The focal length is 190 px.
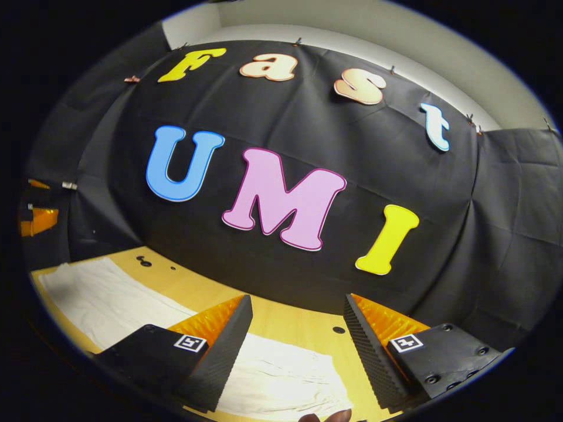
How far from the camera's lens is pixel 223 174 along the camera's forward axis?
26.22 inches

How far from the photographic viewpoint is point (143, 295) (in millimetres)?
440

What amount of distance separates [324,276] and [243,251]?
1.136 feet

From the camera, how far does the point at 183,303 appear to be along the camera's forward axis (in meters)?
0.51

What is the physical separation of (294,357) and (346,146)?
2.650ft

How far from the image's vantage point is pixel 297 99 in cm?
59.2

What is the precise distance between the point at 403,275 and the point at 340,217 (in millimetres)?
449

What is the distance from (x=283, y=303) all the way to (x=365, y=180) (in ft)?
2.22

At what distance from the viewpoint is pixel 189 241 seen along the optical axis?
72.7 centimetres

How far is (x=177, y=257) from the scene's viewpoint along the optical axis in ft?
2.45

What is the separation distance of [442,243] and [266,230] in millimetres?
801

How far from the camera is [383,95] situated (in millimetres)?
546

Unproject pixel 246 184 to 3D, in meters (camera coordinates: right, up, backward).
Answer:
(-0.128, 0.106, -0.663)

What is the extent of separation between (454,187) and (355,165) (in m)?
0.51

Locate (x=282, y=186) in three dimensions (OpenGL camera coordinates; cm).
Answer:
(0.5, 9.9, -65.2)

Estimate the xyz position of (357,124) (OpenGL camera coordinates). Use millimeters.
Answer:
(273, 365, -585)

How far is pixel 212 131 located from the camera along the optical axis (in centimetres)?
63.9

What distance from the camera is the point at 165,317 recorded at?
0.39m
